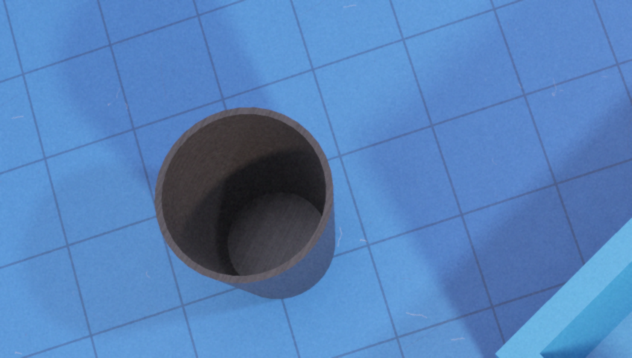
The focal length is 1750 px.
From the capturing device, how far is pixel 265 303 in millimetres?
811

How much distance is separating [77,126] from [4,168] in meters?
0.041

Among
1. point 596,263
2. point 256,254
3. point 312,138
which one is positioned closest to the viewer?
point 596,263

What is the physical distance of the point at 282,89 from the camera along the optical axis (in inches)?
32.98

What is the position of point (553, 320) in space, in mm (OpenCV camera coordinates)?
(91, 54, 669)

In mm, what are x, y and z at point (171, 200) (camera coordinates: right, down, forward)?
(-62, 9, 747)

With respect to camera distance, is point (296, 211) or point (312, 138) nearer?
point (312, 138)

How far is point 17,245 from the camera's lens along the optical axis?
836 mm

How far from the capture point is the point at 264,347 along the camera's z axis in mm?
806

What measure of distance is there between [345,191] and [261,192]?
39 mm

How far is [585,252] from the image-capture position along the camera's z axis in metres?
0.796

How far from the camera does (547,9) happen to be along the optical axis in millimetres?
829

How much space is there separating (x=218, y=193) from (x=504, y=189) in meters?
0.132

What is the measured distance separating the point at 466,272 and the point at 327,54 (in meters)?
0.126

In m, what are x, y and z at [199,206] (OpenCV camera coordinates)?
(-0.052, 0.012, 0.780)

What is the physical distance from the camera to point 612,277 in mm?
670

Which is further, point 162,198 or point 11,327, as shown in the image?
point 11,327

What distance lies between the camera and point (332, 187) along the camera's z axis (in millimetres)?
727

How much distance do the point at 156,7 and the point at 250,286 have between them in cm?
18.5

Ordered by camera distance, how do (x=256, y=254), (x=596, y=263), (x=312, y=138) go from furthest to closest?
1. (x=256, y=254)
2. (x=312, y=138)
3. (x=596, y=263)

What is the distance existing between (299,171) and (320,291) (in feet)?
0.201

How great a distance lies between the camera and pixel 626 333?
2.560ft

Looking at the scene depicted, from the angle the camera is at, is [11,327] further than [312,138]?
Yes
